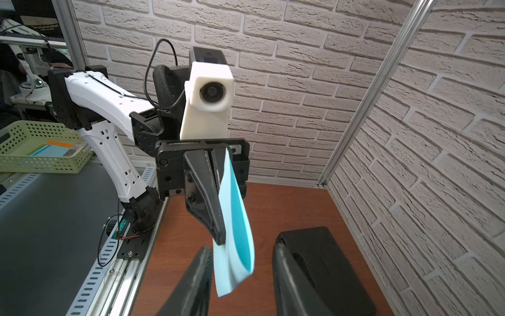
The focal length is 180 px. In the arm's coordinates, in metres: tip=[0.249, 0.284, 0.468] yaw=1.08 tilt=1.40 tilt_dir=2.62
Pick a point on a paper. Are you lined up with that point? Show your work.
Paper: pixel (235, 232)
Spot straight below the gripper: (246, 257)
Error right in the picture ≈ -0.006 m
Error up in the picture ≈ 0.018 m
Picture right, in the arm's axes = (cos(yaw), sin(yaw)) = (cos(1.08), sin(1.08)) = (0.471, 0.882)
Picture up, in the arm's axes = (-sin(yaw), cos(yaw)) = (-0.882, 0.471)
Move = error right * picture right + error up * picture up = -0.006 * (0.471, 0.882) + 0.018 * (-0.882, 0.471) = (-0.019, 0.003) m
Goal = tip + move = (0.249, 0.284) + (-0.019, 0.003) = (0.230, 0.287) m
Length of the move = sqrt((-0.019)^2 + 0.003^2) = 0.019 m
Lined up (within 0.02 m)? 0.019 < 0.02, so yes
